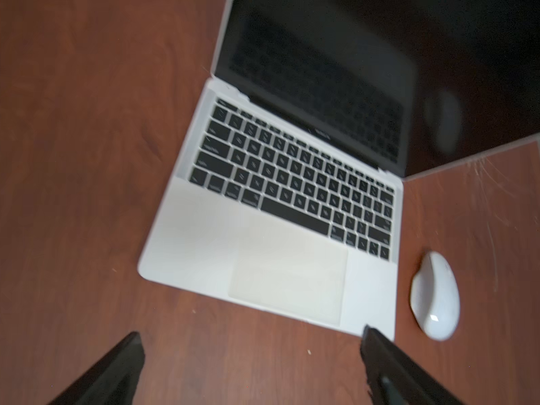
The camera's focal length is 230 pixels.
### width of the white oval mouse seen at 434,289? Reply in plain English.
The real-world width of the white oval mouse seen at 434,289 is close to 6.4 cm.

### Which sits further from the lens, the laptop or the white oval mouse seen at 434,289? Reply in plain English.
Of the white oval mouse seen at 434,289 and the laptop, the more distant from the viewpoint is the white oval mouse.

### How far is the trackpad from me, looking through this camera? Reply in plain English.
Along the camera's viewing axis, the trackpad is 25.6 cm out.

